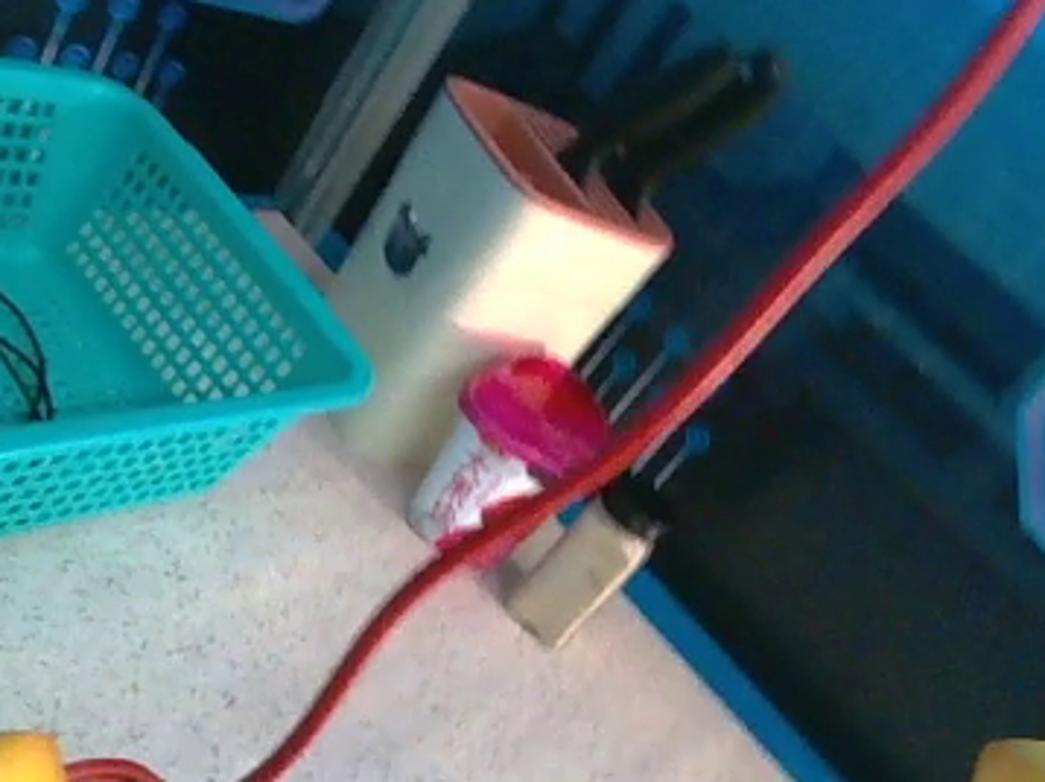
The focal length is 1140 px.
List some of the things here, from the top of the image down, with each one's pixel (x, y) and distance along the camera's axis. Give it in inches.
1. white knife block: [480, 246], 24.6 in
2. white pink-lidded container: [523, 424], 24.2 in

